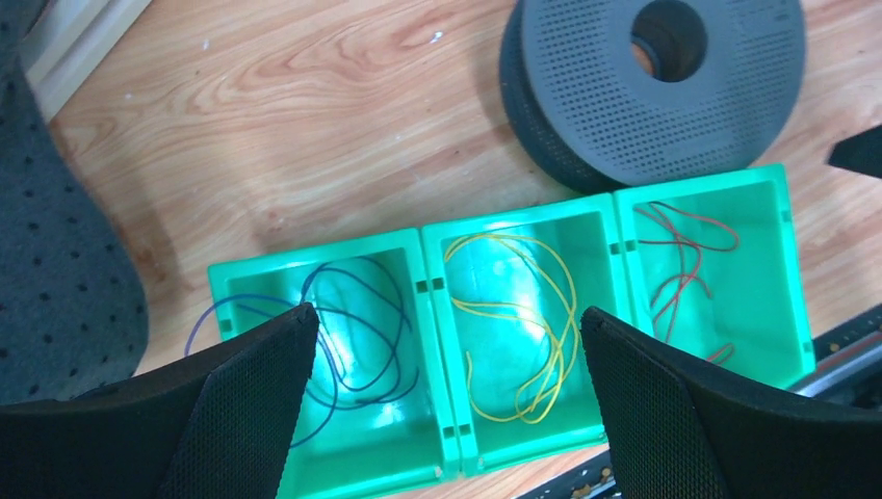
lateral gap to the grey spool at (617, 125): right: 10.6 cm
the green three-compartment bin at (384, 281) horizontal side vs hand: left
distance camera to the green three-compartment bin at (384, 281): 33.5 cm
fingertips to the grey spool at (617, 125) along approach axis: 16.8 cm
